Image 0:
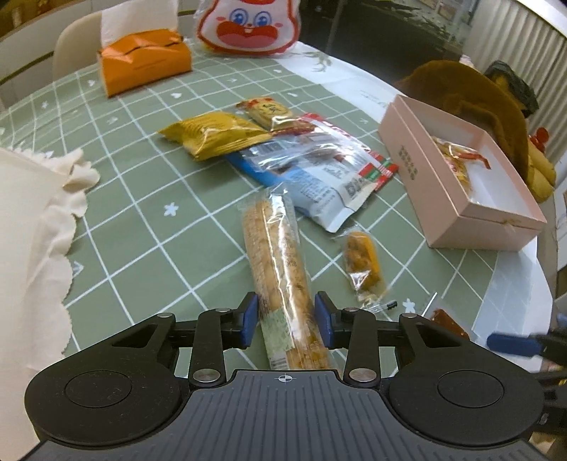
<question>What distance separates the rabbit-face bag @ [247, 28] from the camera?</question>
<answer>The camera is separated from the rabbit-face bag @ [247, 28] by 393mm.</answer>
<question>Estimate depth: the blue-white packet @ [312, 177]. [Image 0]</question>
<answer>The blue-white packet @ [312, 177] lies at roughly 240mm from the camera.</answer>
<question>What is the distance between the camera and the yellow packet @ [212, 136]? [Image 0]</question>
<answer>The z-distance from the camera to the yellow packet @ [212, 136] is 222mm.</answer>
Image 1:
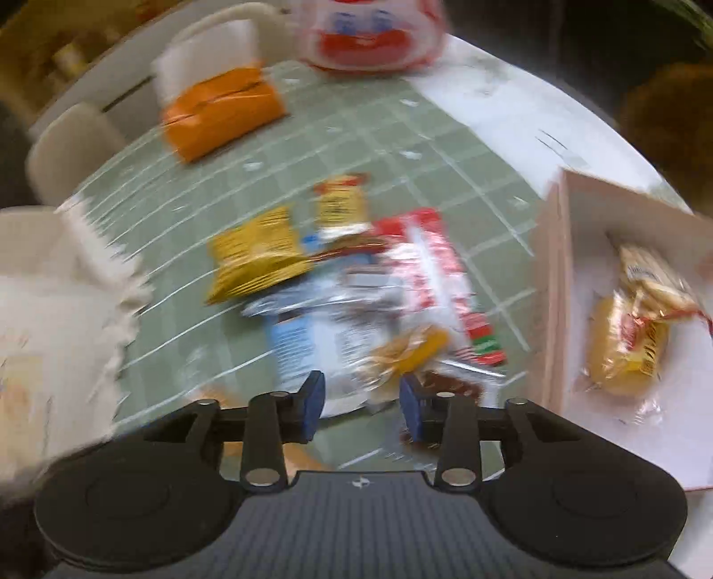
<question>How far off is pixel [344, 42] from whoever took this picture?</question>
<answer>The distance from the camera to pixel [344, 42] is 337mm.</answer>
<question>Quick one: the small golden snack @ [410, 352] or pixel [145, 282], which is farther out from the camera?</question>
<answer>Of pixel [145, 282] and the small golden snack @ [410, 352], the one with the larger depth is pixel [145, 282].</answer>
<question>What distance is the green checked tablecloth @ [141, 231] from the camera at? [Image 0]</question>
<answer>The distance between the lens and the green checked tablecloth @ [141, 231] is 196mm.</answer>
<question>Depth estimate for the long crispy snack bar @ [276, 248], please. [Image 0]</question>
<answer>The distance from the camera to the long crispy snack bar @ [276, 248] comes out to 153mm.</answer>
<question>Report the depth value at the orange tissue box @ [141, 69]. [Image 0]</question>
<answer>In camera coordinates, the orange tissue box @ [141, 69] has a depth of 307mm.</answer>
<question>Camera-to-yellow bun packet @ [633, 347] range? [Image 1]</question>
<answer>The distance from the camera to the yellow bun packet @ [633, 347] comes out to 151mm.</answer>
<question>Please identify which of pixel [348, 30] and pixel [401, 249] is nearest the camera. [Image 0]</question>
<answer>Of pixel [348, 30] and pixel [401, 249], nearest the camera position is pixel [401, 249].</answer>
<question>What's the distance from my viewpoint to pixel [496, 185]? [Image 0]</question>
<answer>From the lens, pixel [496, 185] is about 313mm away.</answer>
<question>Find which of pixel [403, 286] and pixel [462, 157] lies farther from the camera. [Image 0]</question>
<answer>As for pixel [403, 286] and pixel [462, 157], the farther away is pixel [462, 157].</answer>
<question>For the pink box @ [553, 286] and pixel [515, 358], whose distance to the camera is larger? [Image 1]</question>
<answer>Comparing how far the pink box @ [553, 286] and pixel [515, 358] are from the camera, the farther is pixel [515, 358].</answer>
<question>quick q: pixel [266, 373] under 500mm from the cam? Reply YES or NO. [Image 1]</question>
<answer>YES.</answer>
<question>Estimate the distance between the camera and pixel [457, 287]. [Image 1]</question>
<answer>The camera is separated from pixel [457, 287] by 222mm.</answer>
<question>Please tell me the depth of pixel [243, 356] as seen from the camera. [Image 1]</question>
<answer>The estimated depth of pixel [243, 356] from the camera is 239mm.</answer>
